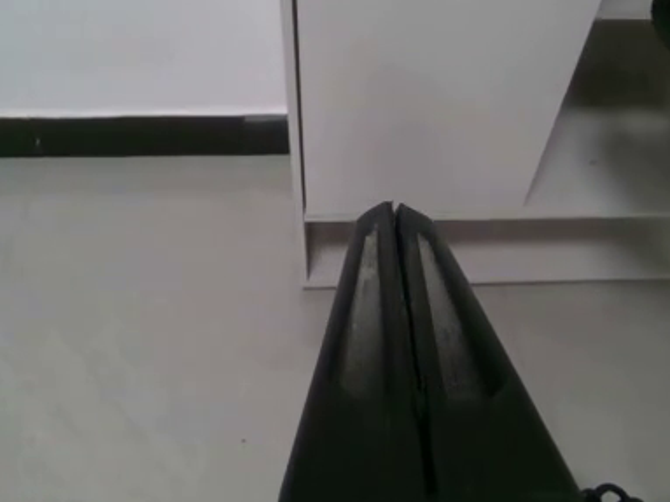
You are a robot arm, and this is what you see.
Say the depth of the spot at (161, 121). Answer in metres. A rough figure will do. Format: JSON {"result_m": 0.75}
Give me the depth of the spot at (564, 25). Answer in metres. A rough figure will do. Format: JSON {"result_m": 0.42}
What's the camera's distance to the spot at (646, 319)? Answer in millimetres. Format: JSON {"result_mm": 679}
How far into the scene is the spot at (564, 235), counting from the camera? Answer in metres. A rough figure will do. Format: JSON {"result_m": 0.72}
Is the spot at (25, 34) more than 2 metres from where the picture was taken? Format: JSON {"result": false}
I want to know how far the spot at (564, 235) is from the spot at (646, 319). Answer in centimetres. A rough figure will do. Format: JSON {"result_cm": 14}
